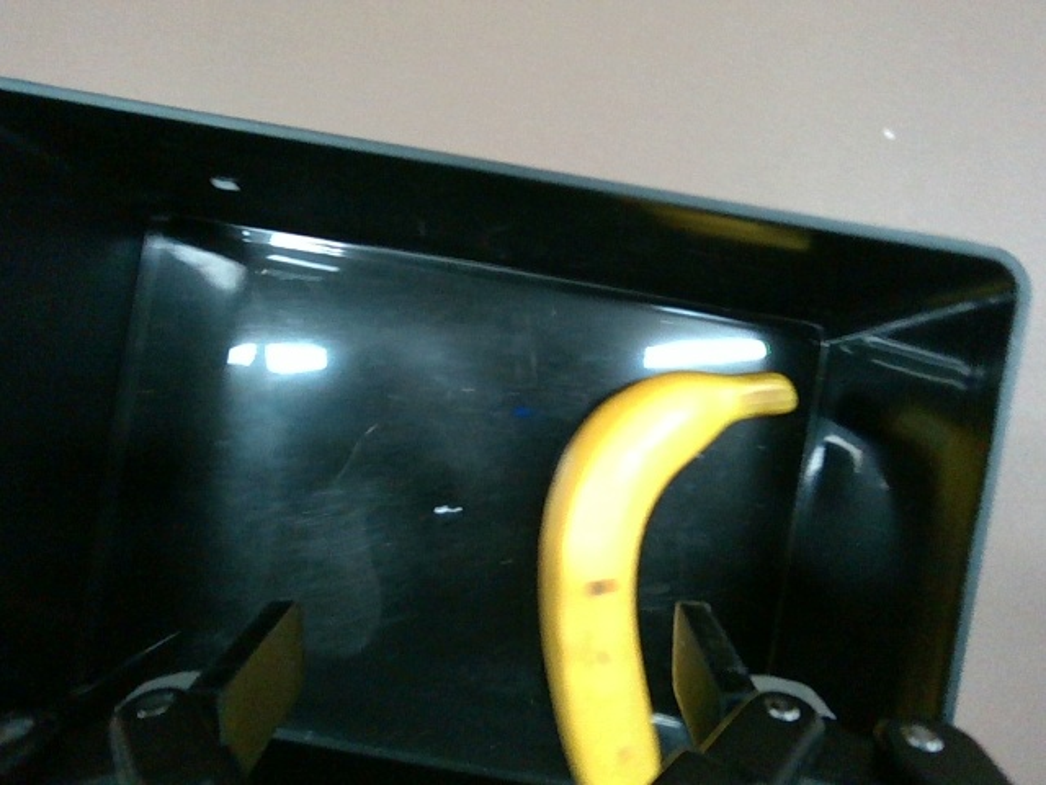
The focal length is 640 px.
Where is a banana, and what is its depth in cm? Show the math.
Pixel: (607, 573)
Edge pixels: (562, 742), (700, 373)
Size in pixels = √((700 − 562)² + (742 − 373)²) = 394 px
Actual size ≈ 15.2 cm
Depth = focal length × actual size / size in pixels = 640 × 15.2 / 394 = 24.7 cm
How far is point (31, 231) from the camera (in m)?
0.22
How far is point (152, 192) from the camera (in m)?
0.25
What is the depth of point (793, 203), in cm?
27.6
